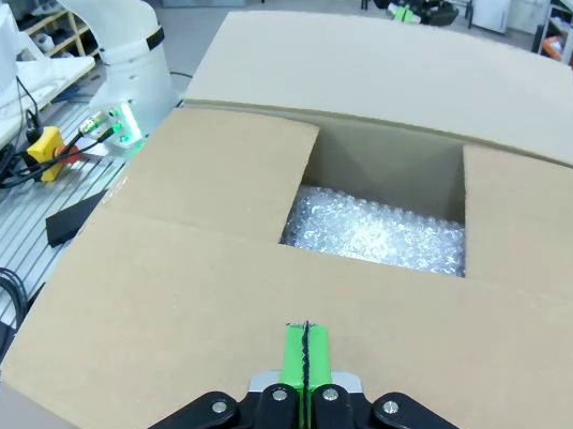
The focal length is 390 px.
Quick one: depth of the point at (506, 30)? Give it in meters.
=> about 3.104 meters
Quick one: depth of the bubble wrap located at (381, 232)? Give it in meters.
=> about 0.244 meters
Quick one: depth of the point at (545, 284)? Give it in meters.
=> about 0.178 meters
